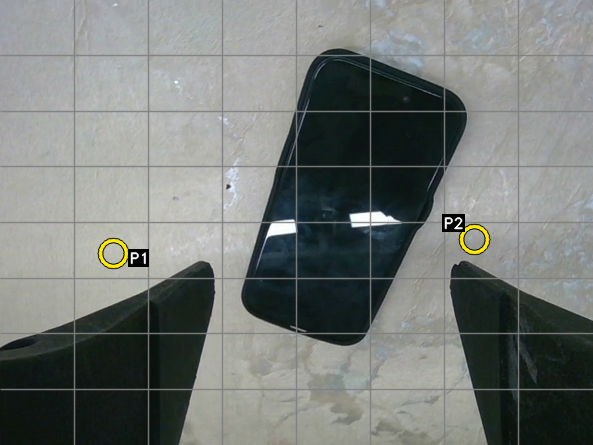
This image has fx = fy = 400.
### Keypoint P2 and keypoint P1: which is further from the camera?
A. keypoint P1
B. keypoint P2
A. keypoint P1

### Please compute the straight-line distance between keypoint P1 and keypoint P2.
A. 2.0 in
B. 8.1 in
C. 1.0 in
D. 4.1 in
B. 8.1 in

